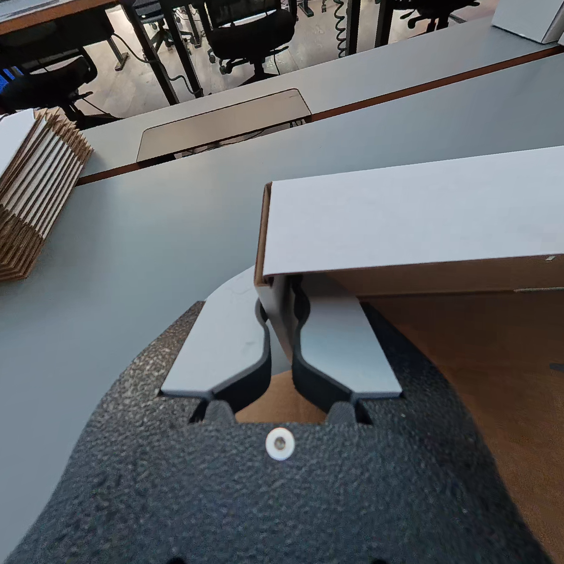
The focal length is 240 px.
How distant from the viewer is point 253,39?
1394mm

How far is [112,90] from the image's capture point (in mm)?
2621

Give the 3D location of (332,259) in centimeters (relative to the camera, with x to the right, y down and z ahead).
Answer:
(1.7, -0.8, 7.8)

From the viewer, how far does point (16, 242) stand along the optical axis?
23.9 centimetres

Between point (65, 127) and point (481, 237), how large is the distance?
491mm

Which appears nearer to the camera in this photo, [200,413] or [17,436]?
[200,413]

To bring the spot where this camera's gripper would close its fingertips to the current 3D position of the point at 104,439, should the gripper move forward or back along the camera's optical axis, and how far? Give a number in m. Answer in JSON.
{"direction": "back", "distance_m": 0.090}

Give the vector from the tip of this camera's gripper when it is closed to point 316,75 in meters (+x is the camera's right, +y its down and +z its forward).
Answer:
(0.057, -0.325, 0.242)

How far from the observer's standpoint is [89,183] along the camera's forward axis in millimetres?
323

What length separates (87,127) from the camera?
1.806 metres

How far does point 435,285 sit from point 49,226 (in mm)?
404

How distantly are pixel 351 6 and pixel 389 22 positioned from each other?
0.239 m

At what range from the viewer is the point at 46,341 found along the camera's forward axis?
202mm

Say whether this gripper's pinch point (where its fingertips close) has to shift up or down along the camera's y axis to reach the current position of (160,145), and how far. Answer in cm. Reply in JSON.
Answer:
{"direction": "up", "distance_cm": 19.0}

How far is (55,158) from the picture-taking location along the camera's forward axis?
0.304m

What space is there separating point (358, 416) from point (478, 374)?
5.07 inches

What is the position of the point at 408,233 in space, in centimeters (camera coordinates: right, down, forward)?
(4.2, -1.6, 7.9)

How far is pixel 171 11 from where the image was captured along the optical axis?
1258mm

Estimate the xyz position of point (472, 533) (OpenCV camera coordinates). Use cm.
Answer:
(3.1, 4.1, 3.8)

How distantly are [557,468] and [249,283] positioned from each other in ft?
0.576

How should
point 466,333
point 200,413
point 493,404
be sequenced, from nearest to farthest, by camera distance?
1. point 200,413
2. point 493,404
3. point 466,333

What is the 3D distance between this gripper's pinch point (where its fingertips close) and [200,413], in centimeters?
9.6

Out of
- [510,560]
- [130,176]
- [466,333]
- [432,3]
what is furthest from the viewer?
[432,3]

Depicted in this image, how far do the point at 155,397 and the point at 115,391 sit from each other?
1.1 cm

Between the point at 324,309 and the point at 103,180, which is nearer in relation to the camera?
the point at 324,309

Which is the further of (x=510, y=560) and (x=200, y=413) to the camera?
(x=200, y=413)

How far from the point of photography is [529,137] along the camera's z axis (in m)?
0.237
